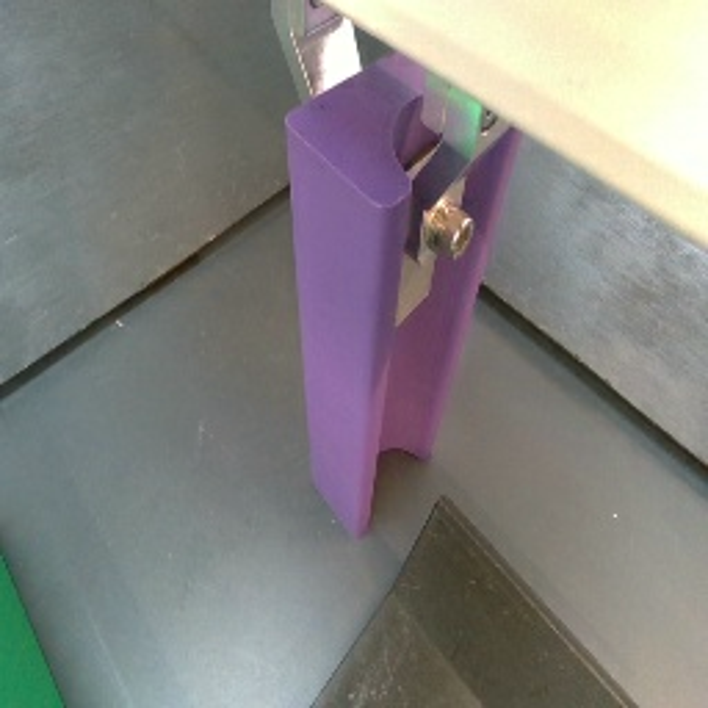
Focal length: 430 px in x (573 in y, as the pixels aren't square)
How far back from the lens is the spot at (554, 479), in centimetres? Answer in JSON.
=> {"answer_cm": 22}
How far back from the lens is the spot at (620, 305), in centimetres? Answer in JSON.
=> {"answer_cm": 24}
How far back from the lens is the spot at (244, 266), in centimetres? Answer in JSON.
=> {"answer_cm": 30}
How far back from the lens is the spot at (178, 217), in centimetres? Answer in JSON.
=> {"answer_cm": 28}
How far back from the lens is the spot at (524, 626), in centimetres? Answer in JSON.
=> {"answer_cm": 16}
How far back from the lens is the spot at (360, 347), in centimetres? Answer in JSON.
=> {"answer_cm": 15}
